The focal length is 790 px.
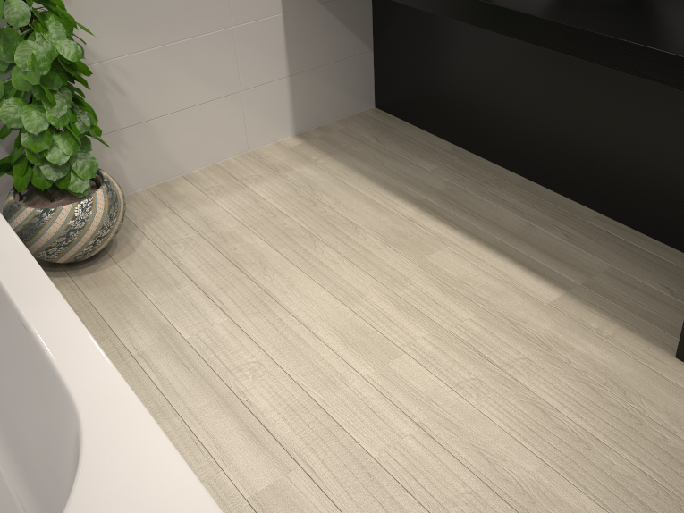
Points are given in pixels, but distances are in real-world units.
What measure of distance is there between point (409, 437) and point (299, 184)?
1.42 meters

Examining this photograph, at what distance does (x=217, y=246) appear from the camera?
2.86m

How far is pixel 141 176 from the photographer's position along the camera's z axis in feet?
10.5

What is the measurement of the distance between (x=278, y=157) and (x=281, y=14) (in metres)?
0.60

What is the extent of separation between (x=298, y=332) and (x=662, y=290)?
115cm

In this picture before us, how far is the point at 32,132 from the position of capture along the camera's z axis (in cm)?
247

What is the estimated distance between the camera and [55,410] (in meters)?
1.41

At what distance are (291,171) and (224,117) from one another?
14.4 inches

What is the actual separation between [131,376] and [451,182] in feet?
4.92

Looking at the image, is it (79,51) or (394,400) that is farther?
(79,51)

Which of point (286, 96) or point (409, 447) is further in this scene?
point (286, 96)

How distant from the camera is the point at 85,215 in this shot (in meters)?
2.63

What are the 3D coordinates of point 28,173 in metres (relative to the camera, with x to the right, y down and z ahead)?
(-1.04, -0.27, 2.59)

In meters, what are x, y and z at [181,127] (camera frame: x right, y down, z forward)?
(-0.66, -0.53, 3.22)

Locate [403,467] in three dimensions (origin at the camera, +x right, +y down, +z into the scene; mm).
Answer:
(152, 523, 1984)

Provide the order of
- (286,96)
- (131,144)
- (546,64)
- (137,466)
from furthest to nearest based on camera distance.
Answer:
(286,96) > (131,144) > (546,64) > (137,466)

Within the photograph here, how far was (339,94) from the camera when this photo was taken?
3.64 metres

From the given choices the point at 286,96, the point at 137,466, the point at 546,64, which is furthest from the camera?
the point at 286,96

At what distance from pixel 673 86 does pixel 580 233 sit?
36.9 inches

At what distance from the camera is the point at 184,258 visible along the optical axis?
9.19ft

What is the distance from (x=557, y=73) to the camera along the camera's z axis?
9.27ft

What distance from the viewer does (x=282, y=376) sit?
228 centimetres

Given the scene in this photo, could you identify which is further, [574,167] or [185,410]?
[574,167]
